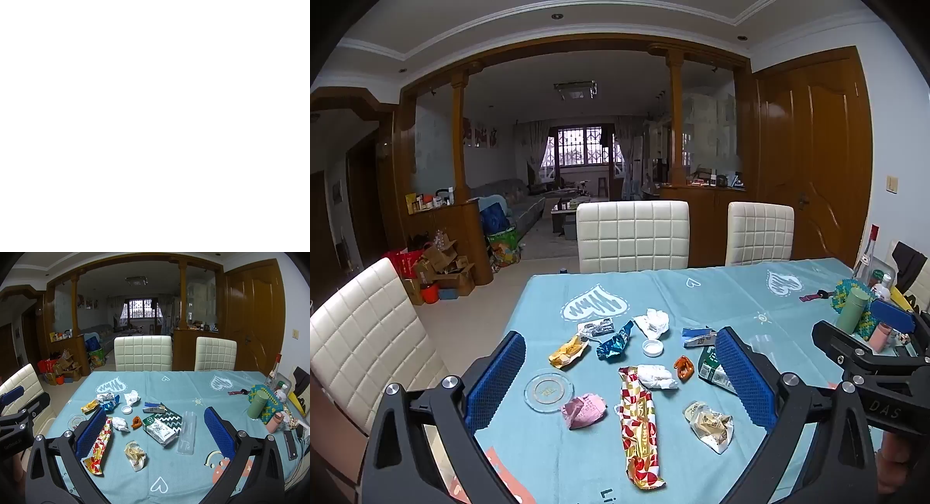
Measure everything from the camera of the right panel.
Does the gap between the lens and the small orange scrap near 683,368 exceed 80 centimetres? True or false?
False
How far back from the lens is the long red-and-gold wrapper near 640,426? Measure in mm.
274 millimetres
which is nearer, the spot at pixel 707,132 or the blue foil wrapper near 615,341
The blue foil wrapper near 615,341
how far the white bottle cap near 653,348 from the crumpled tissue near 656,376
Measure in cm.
9.1 centimetres
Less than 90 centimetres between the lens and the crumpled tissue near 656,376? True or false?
True
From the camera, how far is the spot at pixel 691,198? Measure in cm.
204.7 centimetres
